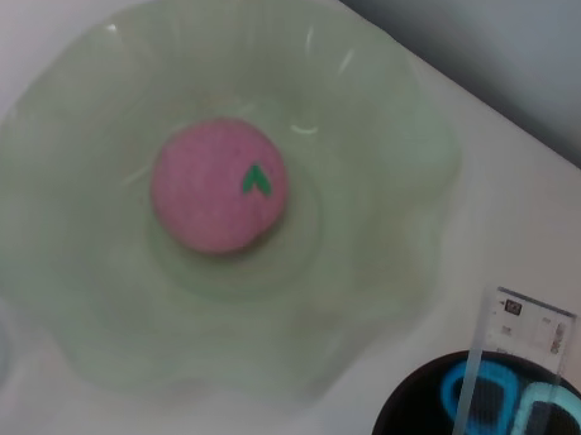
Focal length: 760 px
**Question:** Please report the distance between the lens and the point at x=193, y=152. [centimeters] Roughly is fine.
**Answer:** 36cm

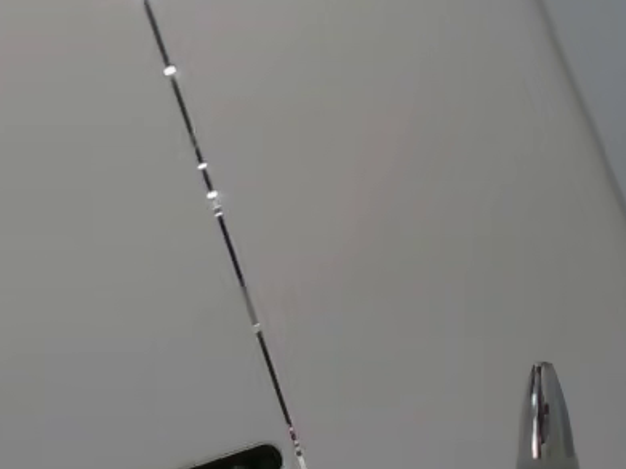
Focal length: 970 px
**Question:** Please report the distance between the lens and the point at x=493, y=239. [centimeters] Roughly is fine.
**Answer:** 89cm

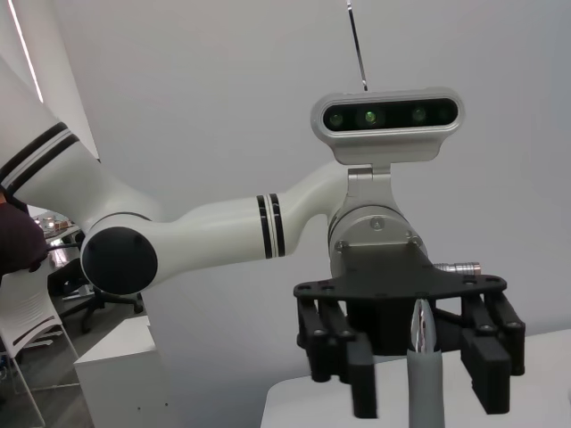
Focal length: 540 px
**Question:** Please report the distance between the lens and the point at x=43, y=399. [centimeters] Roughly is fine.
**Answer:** 260cm

